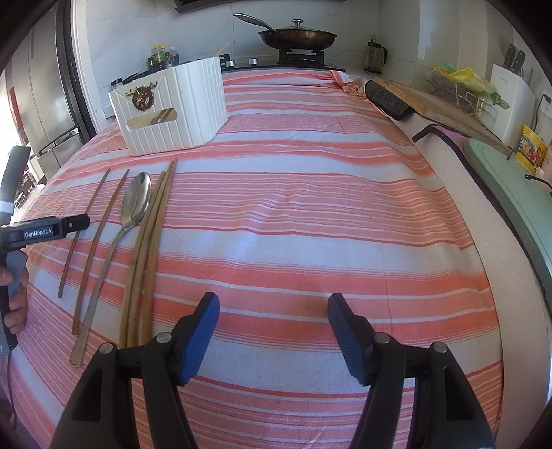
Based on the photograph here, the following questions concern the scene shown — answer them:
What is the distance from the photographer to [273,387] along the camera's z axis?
0.094 meters

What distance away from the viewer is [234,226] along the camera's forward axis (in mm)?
167

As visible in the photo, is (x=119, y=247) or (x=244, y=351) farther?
(x=119, y=247)

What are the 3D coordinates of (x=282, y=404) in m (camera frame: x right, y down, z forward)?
(0.005, 0.087, 0.087)

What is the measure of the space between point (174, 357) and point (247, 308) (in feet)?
0.210

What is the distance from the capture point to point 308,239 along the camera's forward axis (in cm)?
15.5

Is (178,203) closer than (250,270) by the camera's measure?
No

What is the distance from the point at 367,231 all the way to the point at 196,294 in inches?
5.29

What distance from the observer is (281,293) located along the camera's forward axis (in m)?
0.130

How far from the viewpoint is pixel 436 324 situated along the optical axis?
101 mm

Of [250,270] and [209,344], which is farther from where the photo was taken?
[250,270]

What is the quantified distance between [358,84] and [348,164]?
1.536ft

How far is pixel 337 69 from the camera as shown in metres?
0.526

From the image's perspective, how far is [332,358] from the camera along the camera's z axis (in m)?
0.102

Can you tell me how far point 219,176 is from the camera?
0.701ft

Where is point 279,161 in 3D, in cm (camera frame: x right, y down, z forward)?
(0.7, -8.5, 22.4)

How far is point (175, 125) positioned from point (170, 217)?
151 mm

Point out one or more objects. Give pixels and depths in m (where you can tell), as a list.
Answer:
- lidded frying pan (296, 36)
- green board (517, 193)
- white ribbed utensil holder (169, 110): 0.218 m
- spoon (136, 204): 0.177 m
